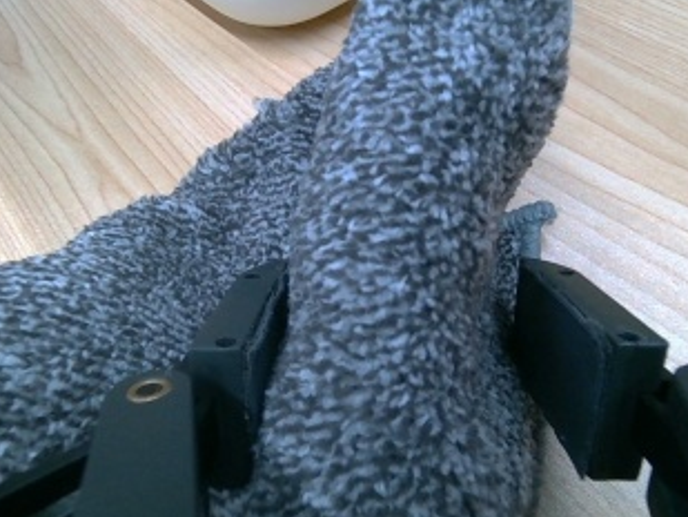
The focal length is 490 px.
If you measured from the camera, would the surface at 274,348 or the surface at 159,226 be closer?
the surface at 274,348
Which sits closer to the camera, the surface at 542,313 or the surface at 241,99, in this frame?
the surface at 542,313
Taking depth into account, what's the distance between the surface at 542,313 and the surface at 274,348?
45 mm
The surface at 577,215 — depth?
130 mm
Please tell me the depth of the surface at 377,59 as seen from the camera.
75 mm
